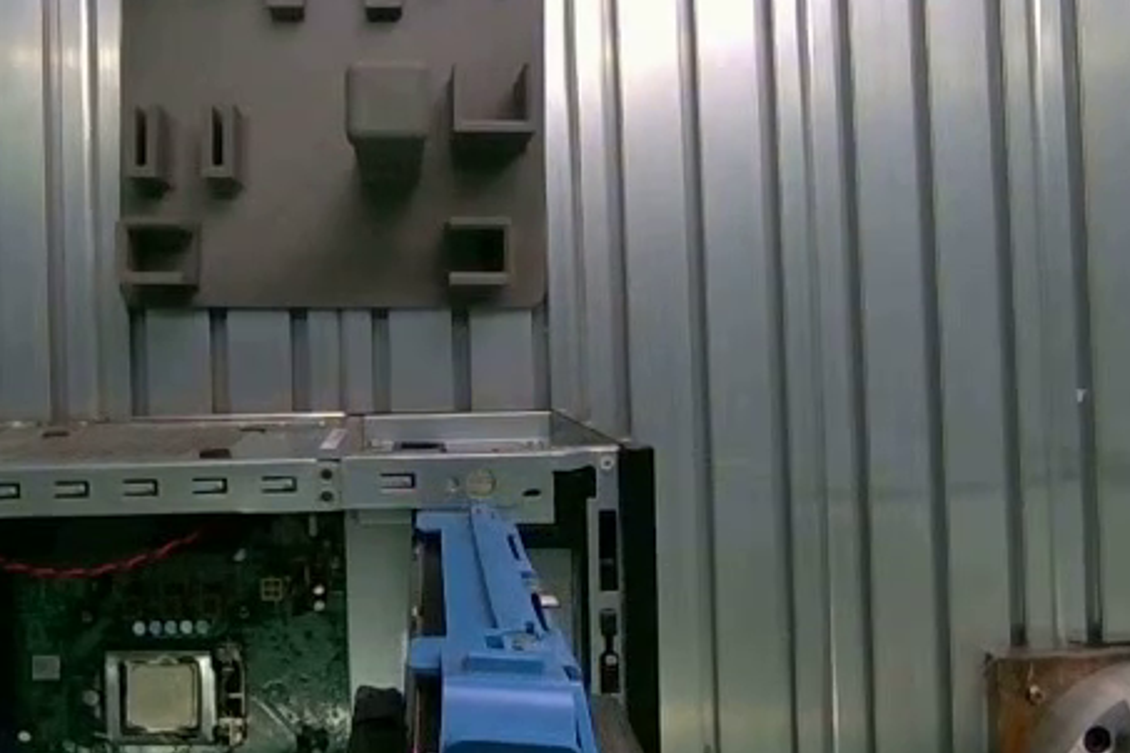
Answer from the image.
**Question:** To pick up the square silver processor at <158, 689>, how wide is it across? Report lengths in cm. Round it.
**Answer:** 5 centimetres

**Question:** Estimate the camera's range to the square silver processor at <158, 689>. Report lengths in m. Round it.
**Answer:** 0.46 metres

